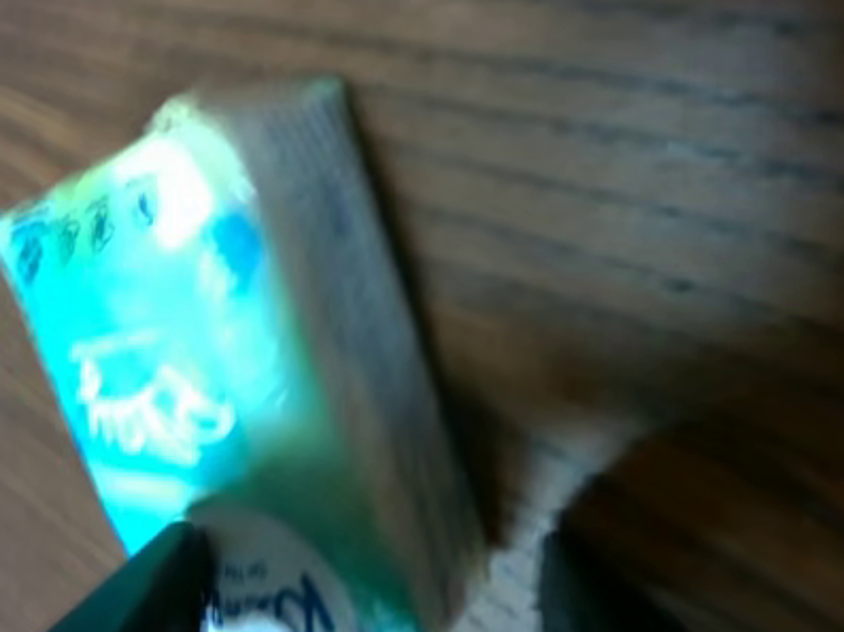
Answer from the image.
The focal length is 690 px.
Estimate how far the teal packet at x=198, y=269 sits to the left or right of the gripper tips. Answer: left: 0.02 metres
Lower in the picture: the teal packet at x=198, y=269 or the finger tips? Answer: the finger tips
